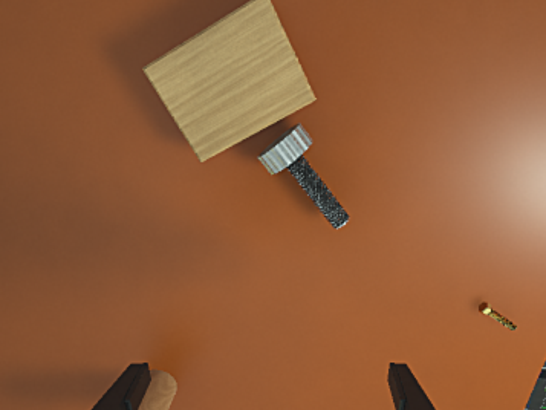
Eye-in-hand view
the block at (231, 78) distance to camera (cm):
16.5
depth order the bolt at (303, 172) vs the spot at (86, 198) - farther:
spot at (86, 198)
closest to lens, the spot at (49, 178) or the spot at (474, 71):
spot at (474, 71)
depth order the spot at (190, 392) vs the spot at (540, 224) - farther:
spot at (190, 392)
